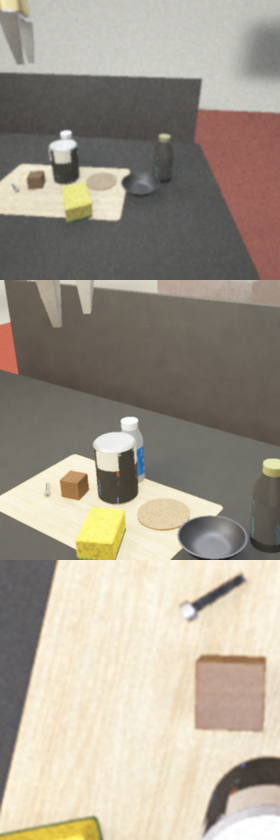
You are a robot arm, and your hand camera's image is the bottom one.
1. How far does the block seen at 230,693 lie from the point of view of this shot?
42.6 centimeters.
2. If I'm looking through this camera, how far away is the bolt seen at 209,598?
44.9 centimeters.
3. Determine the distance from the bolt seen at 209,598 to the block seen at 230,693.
5.8 centimeters.
